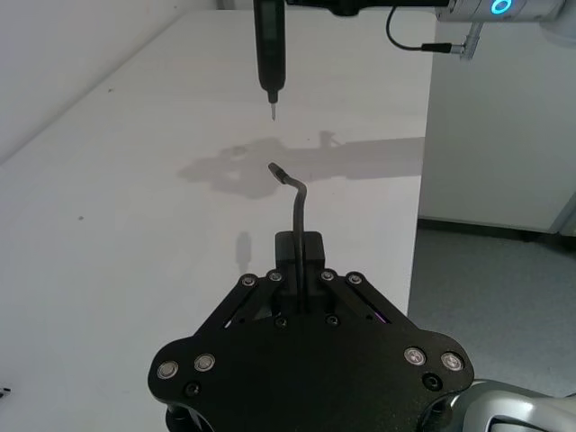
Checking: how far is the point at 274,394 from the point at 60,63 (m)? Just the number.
0.688
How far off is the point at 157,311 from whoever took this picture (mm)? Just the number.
336
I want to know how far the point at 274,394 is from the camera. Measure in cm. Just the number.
9.7
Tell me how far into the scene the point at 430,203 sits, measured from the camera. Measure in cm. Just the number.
133.7
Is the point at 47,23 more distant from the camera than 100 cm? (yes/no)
No
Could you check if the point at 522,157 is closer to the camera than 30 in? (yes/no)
No
